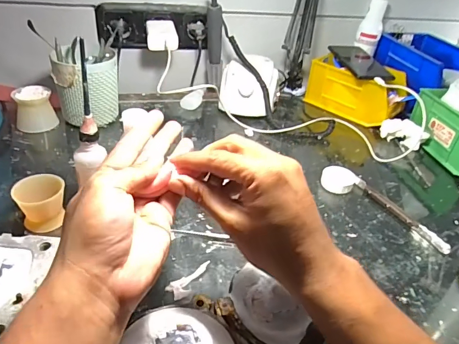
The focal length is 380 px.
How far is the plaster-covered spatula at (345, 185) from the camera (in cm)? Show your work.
Edges: (321, 175), (450, 245)
True size ≈ 19.9 cm
Apparent size = sqrt((450 - 321)^2 + (245 - 175)^2) = 147 px
Distance = focal length * true size / apparent size = 380 * 19.9 / 147 = 51.4 cm
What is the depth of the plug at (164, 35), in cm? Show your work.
Edges: (146, 36), (178, 36)
True size ≈ 5.7 cm
Apparent size = 178 - 146 = 32 px
Distance = focal length * true size / apparent size = 380 * 5.7 / 32 = 67.7 cm
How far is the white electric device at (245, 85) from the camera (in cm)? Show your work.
Edges: (249, 54), (250, 117)
True size ≈ 12.0 cm
Apparent size = sqrt((250 - 249)^2 + (117 - 54)^2) = 63 px
Distance = focal length * true size / apparent size = 380 * 12.0 / 63 = 72.4 cm
